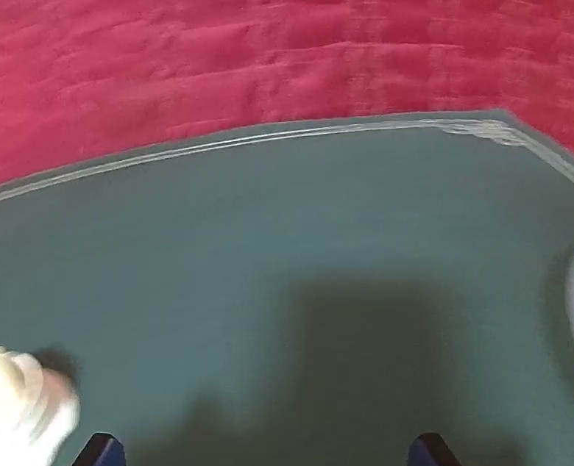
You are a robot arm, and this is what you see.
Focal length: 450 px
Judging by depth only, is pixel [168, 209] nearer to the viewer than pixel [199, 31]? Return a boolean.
true
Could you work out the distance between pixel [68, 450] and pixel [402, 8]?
roughly 48.8 cm
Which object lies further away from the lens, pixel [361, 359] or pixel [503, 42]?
pixel [503, 42]
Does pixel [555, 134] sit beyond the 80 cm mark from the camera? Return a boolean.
false
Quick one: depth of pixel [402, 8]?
roughly 43.9 cm
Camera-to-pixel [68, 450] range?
roughly 15.9 cm
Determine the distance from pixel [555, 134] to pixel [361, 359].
roughly 52.6 cm
